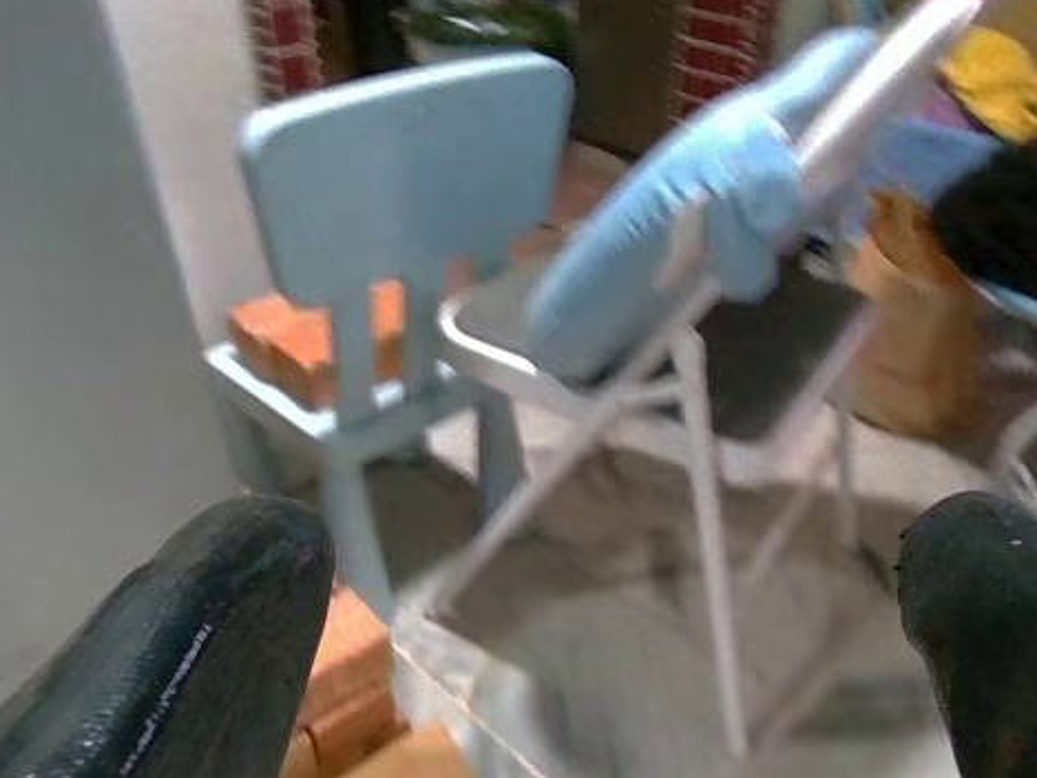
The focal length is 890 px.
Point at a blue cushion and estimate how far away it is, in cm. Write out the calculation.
Pixel: (728, 158)
Edges: (655, 149), (777, 271)
Size in the image = √((777 - 655)² + (271 - 149)²) = 173 px
Physical size ≈ 12.6 cm
Depth = focal length · physical size / size in the image = 890 · 12.6 / 173 = 64.8 cm
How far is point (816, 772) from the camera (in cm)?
96.1
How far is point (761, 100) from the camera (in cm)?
68.0
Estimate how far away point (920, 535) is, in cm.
9.8
